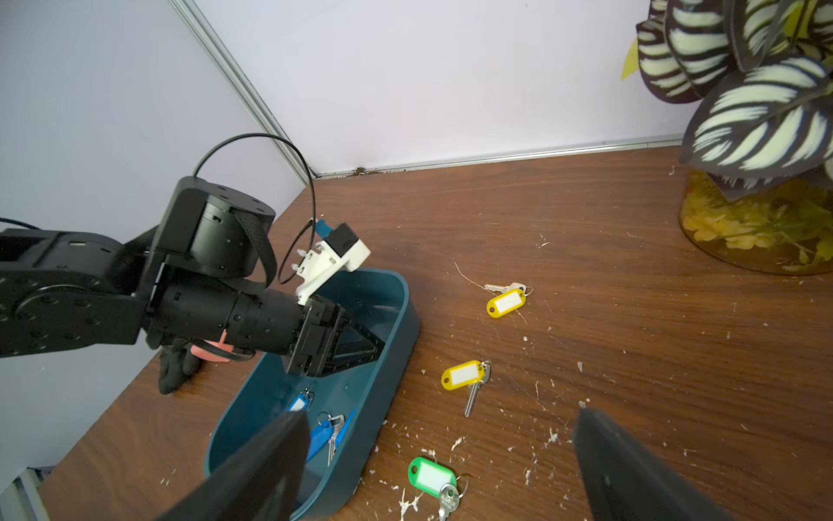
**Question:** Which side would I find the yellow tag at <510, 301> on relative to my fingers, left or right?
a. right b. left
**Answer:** a. right

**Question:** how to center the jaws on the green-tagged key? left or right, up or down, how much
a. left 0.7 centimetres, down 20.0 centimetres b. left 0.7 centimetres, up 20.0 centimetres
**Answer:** a. left 0.7 centimetres, down 20.0 centimetres

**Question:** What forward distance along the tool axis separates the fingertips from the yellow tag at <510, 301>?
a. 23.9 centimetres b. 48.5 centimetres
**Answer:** a. 23.9 centimetres

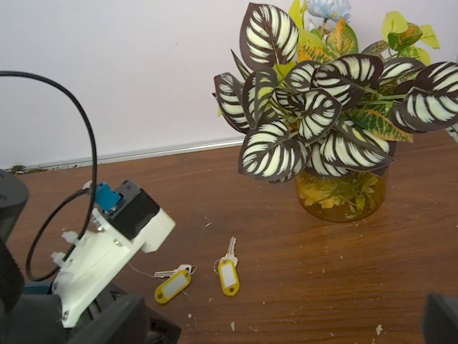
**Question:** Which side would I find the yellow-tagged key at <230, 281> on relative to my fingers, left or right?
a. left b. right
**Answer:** a. left

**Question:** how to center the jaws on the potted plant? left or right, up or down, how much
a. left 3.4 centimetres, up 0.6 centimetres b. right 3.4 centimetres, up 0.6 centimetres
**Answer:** b. right 3.4 centimetres, up 0.6 centimetres

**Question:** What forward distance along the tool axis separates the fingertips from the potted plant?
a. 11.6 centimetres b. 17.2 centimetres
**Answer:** b. 17.2 centimetres

